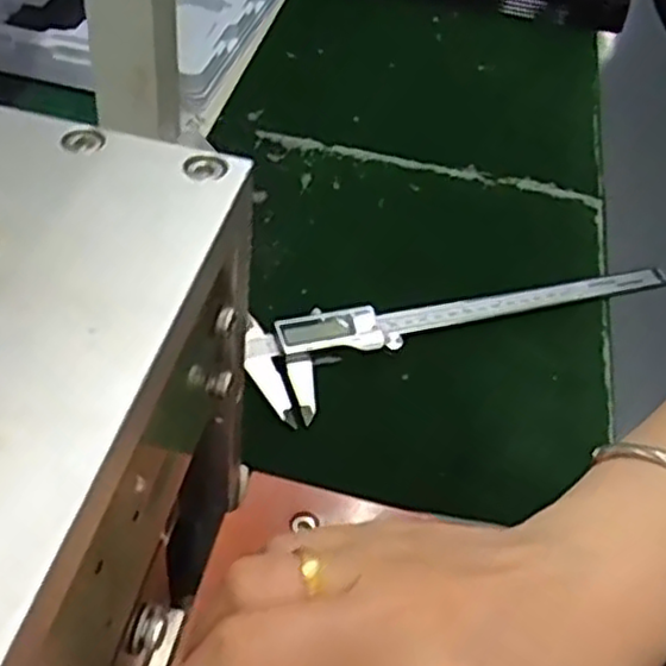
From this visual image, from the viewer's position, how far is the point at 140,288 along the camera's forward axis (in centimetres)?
15.6

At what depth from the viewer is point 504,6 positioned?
78.3 centimetres

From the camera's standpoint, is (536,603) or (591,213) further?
(591,213)

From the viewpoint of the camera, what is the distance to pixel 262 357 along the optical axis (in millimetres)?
455

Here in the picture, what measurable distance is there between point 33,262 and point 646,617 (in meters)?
0.183

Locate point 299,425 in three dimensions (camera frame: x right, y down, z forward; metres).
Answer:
(-0.018, 0.049, 0.433)

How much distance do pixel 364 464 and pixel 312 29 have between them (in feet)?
1.429

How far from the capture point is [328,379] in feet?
1.477

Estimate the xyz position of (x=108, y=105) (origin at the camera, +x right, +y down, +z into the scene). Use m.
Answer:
(-0.134, -0.136, 0.475)

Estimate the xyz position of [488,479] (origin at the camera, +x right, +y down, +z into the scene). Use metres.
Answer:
(0.080, 0.076, 0.427)

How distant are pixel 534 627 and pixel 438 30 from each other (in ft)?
2.114

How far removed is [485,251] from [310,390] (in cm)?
17.2

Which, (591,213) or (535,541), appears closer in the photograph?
(535,541)

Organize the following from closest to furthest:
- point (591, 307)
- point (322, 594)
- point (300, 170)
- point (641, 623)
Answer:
point (322, 594) < point (641, 623) < point (591, 307) < point (300, 170)

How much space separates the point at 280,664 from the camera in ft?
0.615

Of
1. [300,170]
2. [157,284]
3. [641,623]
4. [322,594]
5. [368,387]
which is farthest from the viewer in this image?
[300,170]

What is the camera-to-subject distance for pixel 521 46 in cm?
72.5

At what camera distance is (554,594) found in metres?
0.224

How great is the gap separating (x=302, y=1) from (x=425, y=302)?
36.5 cm

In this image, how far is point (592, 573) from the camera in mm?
230

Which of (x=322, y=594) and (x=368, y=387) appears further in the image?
(x=368, y=387)

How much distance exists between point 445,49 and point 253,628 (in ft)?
2.046

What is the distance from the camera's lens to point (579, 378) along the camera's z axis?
0.486 metres
